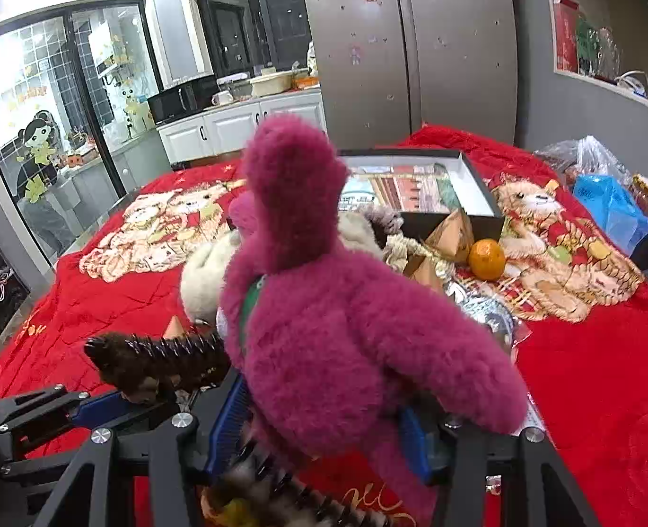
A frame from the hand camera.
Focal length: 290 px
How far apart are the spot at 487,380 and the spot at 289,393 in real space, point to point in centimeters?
Estimated: 5.4 cm.

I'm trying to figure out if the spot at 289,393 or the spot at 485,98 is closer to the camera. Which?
The spot at 289,393.

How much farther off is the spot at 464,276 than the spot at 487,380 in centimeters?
Close to 19.6 cm.

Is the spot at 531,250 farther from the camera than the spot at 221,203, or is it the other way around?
My answer is the spot at 221,203.

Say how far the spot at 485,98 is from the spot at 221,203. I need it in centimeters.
It comes to 121.0 cm.

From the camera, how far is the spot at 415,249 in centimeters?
Somewhere near 26.6 cm.

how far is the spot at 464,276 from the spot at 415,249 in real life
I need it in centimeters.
~5.5 cm

